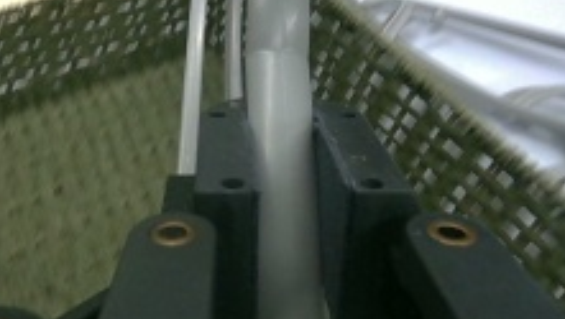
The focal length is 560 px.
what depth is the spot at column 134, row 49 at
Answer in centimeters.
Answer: about 37.1 centimeters
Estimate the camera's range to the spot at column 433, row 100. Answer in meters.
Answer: about 0.249 meters
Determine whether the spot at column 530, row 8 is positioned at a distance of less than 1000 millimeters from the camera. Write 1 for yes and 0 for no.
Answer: 1
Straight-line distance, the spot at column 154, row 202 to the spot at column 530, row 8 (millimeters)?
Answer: about 382 millimeters
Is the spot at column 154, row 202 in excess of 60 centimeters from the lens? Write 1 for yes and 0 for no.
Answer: 0
